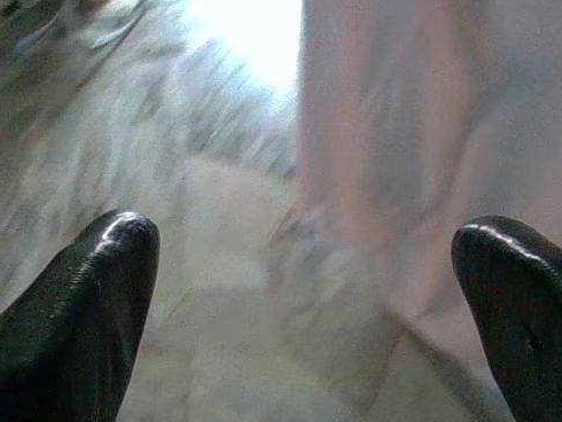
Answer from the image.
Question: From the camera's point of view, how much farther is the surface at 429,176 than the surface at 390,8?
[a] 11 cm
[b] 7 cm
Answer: a

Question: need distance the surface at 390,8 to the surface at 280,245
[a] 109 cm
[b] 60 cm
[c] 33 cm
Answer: b

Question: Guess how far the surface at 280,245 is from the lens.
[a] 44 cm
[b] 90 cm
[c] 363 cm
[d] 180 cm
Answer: b

